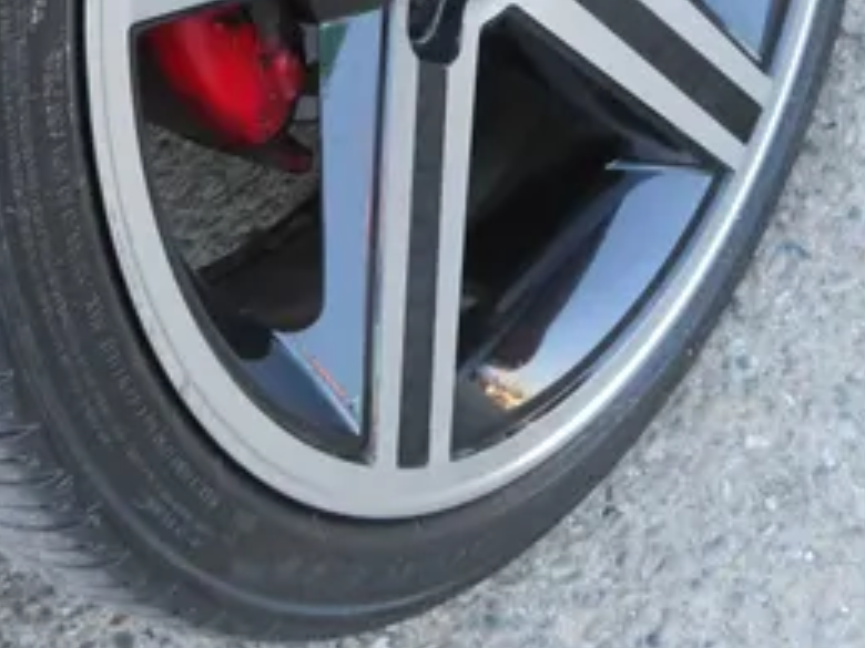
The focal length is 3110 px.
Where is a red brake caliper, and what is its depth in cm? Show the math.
Pixel: (231, 74)
Edges: (154, 28), (287, 117)
Size in the image = sqrt((287 - 154)^2 + (117 - 28)^2) = 160 px
Actual size ≈ 7.7 cm
Depth = focal length * actual size / size in the image = 3110 * 7.7 / 160 = 149.7 cm
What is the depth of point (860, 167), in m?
1.79
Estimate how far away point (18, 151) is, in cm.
124.6
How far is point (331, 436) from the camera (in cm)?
144.7
